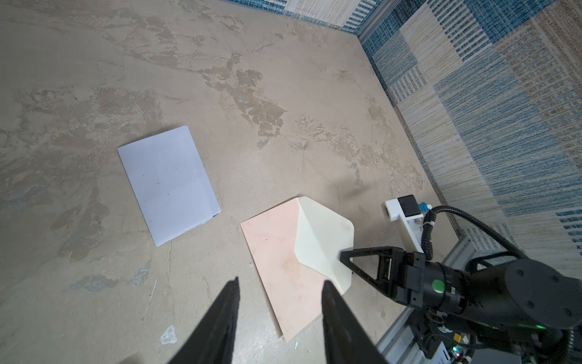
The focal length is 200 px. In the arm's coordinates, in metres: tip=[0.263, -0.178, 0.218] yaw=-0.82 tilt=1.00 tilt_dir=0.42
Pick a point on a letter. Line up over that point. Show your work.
Letter: at (170, 186)
Spot straight below the gripper: (204, 287)
Gap right in the picture ≈ -0.062 m
Gap up in the picture ≈ 0.112 m
Picture right, in the arm's axes = (cos(yaw), sin(yaw)) = (cos(-0.82), sin(-0.82)) = (0.682, -0.731)
Picture up, in the arm's axes = (-sin(yaw), cos(yaw)) = (0.731, 0.682)
Move = gap right × picture right + gap up × picture up = -0.062 × (0.682, -0.731) + 0.112 × (0.731, 0.682) = (0.040, 0.122) m
Goal = tip + move = (0.263, -0.178) + (0.040, 0.122) = (0.303, -0.056) m
Length of the move = √(0.040² + 0.122²) = 0.128 m
Lined up before moving (within 0.02 m)? 0.128 ≥ 0.02, so no
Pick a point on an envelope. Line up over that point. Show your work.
Envelope: at (276, 252)
Spot straight below the gripper: (204, 287)
Gap right in the picture ≈ 0.102 m
Gap up in the picture ≈ 0.045 m
Picture right, in the arm's axes = (cos(yaw), sin(yaw)) = (cos(-0.82), sin(-0.82)) = (0.682, -0.731)
Picture up, in the arm's axes = (-sin(yaw), cos(yaw)) = (0.731, 0.682)
Move = gap right × picture right + gap up × picture up = 0.102 × (0.682, -0.731) + 0.045 × (0.731, 0.682) = (0.102, -0.044) m
Goal = tip + move = (0.263, -0.178) + (0.102, -0.044) = (0.365, -0.222) m
Length of the move = √(0.102² + (-0.044)²) = 0.111 m
Lined up before moving (within 0.02 m)? 0.111 ≥ 0.02, so no
